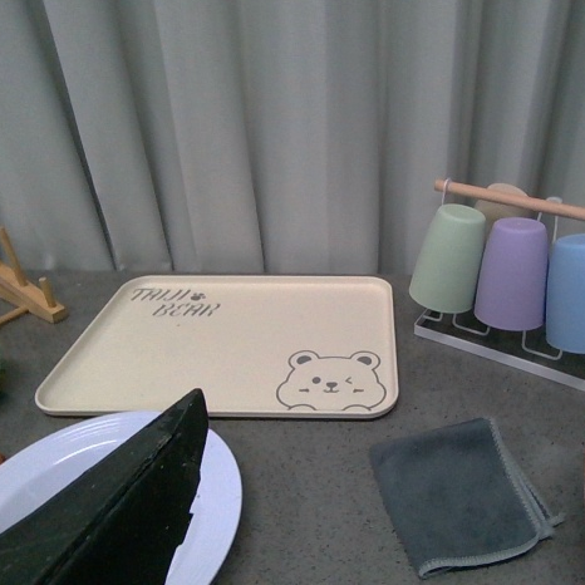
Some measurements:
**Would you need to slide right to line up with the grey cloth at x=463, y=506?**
Yes.

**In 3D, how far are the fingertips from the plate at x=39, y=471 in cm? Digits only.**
43.9

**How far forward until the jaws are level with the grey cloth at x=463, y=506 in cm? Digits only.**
18.8

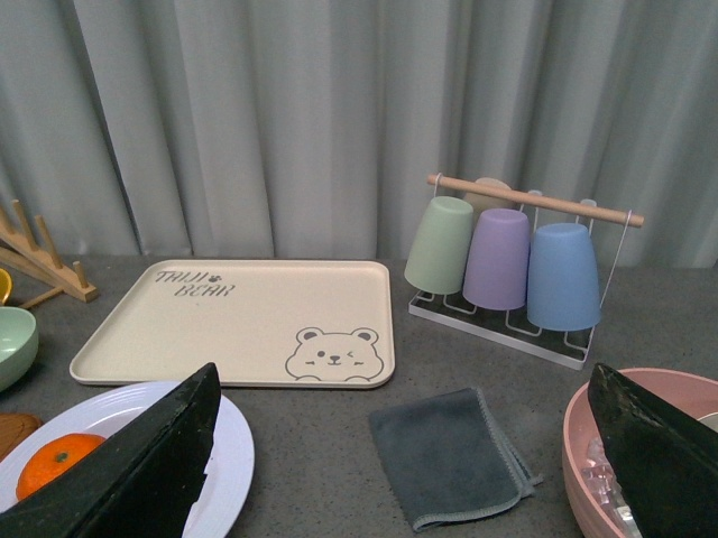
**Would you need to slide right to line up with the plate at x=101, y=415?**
No.

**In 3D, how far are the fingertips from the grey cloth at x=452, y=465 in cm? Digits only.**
35.2

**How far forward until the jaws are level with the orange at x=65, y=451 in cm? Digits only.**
16.3

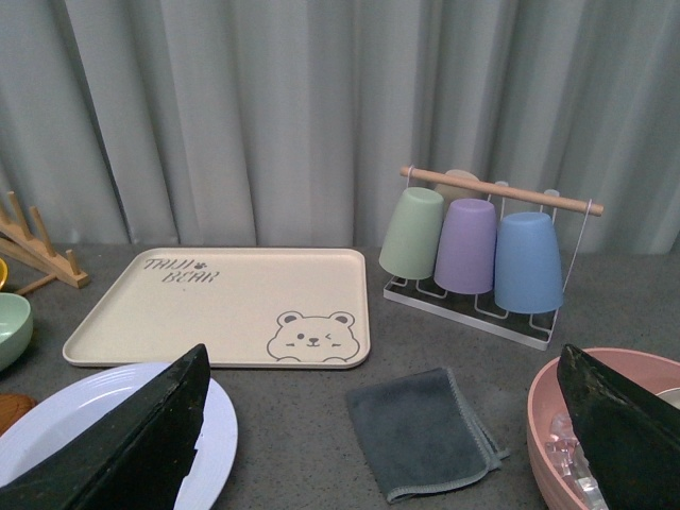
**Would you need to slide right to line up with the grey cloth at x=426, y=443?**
Yes.

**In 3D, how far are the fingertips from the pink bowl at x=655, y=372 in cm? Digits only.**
41.0

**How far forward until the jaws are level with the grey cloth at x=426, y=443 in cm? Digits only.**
18.8

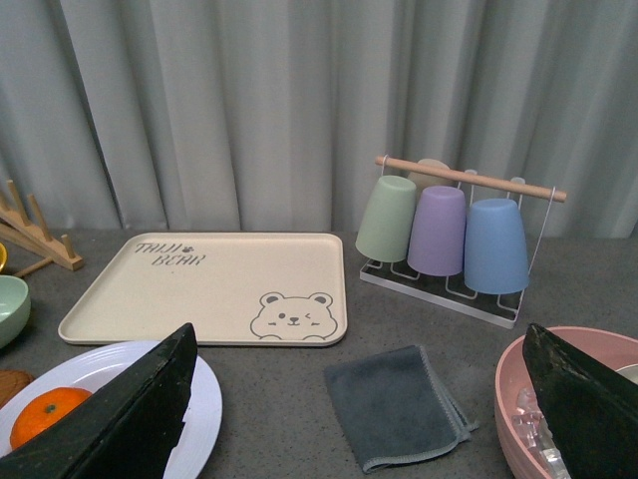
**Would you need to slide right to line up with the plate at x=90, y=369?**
No.

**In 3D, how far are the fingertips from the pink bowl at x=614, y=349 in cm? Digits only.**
40.9

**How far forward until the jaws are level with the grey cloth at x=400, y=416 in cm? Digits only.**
18.8

